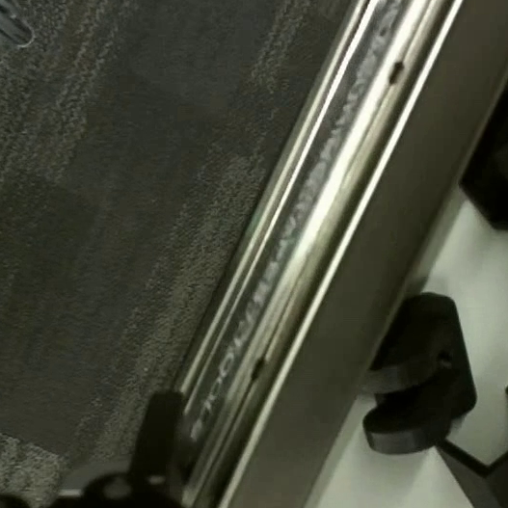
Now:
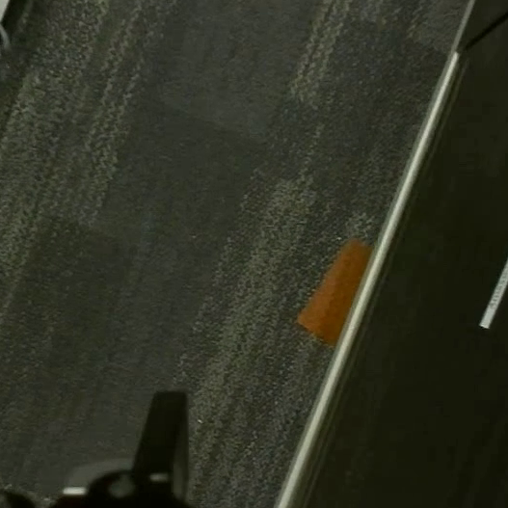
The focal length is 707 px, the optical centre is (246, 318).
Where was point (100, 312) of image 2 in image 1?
[60, 263]
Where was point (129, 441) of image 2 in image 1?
[81, 386]
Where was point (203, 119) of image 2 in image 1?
[170, 91]
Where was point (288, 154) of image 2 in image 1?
[244, 132]
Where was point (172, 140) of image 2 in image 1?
[139, 107]
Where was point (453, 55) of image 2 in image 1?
hidden
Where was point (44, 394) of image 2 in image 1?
[1, 336]
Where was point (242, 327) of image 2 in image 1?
[190, 286]
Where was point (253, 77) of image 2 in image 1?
[218, 57]
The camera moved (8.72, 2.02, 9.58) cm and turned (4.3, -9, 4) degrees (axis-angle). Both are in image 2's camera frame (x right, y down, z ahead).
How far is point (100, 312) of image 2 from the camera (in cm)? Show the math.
Same point in image 1: (60, 263)
Lens distortion: small
Without the rotation = (60, 263) rotated by (-4.3, 9, -4) degrees = (174, 326)
Parallax in x = 174 − 100 = 74 px
Pixels from centre = 174 − 246 = -72 px
Depth = (focal length × move right − pixels from centre × move ahead) ÷ parallax = (707 × 8.72 − (-72) × 9.58) ÷ 74 = (6165.04 − (-689.76)) ÷ 74 = 6854.8 ÷ 74 = 92.6 cm
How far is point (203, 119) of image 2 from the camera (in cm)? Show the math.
Same point in image 1: (170, 91)
Lens distortion: small
Without the rotation = (170, 91) rotated by (-4.3, 9, -4) degrees = (268, 151)
Parallax in x = 268 − 203 = 65 px
Pixels from centre = 268 − 246 = 22 px
Depth = (focal length × move right − pixels from centre × move ahead) ÷ parallax = (707 × 8.72 − 22 × 9.58) ÷ 65 = (6165.04 − 210.76) ÷ 65 = 5954.28 ÷ 65 = 91.6 cm
